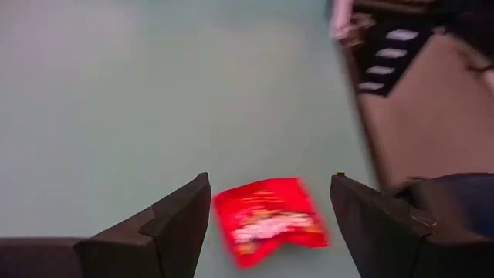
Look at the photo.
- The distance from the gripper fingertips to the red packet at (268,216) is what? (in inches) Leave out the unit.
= 3.6
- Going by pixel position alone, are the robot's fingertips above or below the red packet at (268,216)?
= above
